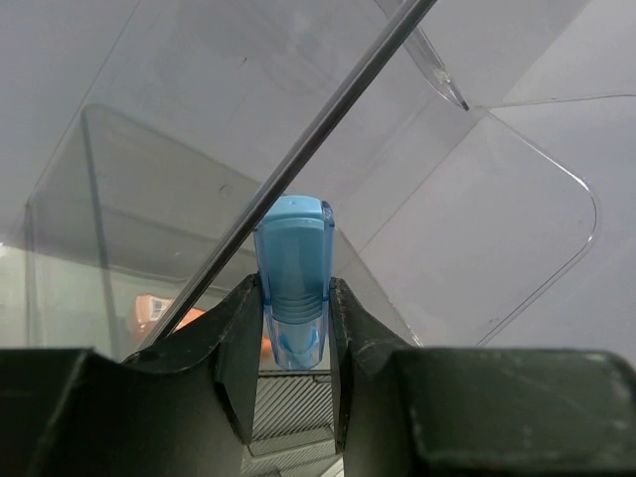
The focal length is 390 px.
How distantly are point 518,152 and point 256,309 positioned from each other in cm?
50.2

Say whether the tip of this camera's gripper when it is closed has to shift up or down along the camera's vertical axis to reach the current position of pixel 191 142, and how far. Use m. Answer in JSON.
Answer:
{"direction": "up", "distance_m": 0.108}

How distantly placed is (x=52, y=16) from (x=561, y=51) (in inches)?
22.29

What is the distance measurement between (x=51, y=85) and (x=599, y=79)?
579 millimetres

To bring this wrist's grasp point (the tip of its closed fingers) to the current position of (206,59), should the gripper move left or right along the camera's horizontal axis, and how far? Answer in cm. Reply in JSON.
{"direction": "left", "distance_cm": 8.0}

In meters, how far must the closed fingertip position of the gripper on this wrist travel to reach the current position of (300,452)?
0.134

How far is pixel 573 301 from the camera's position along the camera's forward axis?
43.6 centimetres

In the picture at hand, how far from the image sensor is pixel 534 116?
50.8 cm

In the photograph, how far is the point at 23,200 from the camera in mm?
322

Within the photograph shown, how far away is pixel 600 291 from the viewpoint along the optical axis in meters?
0.423

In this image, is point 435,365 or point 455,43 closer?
point 435,365

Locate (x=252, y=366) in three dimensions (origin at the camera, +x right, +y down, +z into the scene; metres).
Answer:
(-0.018, 0.038, 0.118)

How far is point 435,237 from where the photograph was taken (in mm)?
557

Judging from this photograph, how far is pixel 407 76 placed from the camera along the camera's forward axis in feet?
1.424

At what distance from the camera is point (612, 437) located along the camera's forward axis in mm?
29

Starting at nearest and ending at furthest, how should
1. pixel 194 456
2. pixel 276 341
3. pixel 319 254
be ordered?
pixel 194 456, pixel 319 254, pixel 276 341

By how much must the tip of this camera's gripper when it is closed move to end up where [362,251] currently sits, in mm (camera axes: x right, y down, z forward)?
(88, -1, 479)

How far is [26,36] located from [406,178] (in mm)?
446

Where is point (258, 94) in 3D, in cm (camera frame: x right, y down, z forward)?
(-4.8, -13.6, 36.0)

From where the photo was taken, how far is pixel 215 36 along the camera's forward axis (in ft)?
1.019

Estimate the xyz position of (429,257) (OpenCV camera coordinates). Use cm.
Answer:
(17.0, 2.2, 55.5)

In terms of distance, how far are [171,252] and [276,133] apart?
0.157 metres

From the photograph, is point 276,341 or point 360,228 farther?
point 360,228

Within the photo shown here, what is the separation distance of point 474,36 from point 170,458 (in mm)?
512

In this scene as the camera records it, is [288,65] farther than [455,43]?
No

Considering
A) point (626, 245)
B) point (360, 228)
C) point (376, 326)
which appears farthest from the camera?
point (360, 228)

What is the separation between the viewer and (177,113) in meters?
0.336
